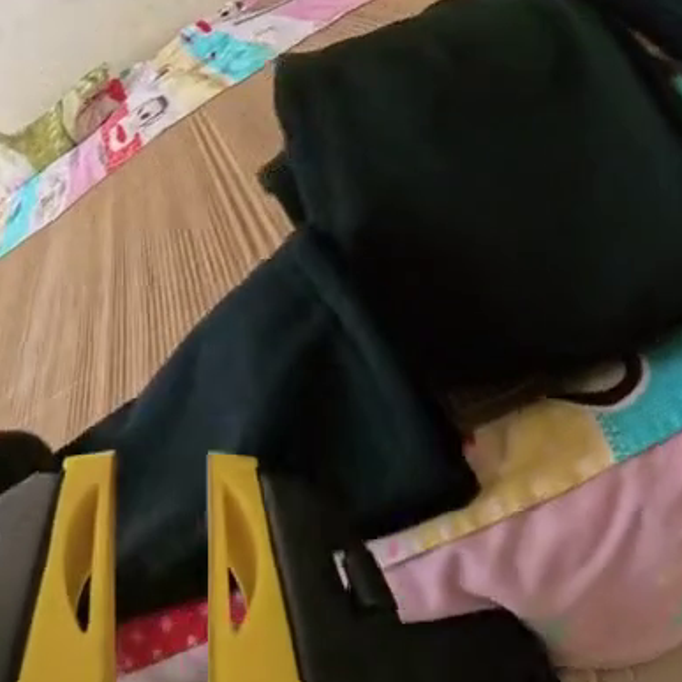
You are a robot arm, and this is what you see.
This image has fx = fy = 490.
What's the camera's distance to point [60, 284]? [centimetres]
79.1 centimetres
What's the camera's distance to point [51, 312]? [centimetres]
73.6 centimetres
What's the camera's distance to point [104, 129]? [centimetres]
140.6 centimetres
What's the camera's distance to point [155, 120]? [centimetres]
115.1 centimetres
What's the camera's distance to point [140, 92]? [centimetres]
143.9 centimetres
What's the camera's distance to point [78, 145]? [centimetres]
146.0 centimetres
